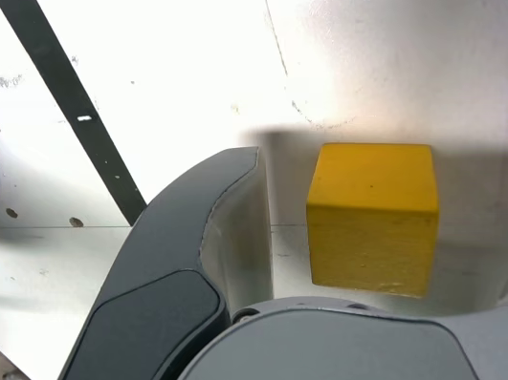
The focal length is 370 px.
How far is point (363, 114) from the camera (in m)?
0.14
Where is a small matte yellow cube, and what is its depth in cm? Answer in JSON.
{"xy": [372, 210], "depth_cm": 11.6}
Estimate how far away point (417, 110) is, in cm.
13.3
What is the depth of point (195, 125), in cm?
16.2
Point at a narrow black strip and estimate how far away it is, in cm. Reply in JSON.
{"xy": [111, 169], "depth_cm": 19.3}
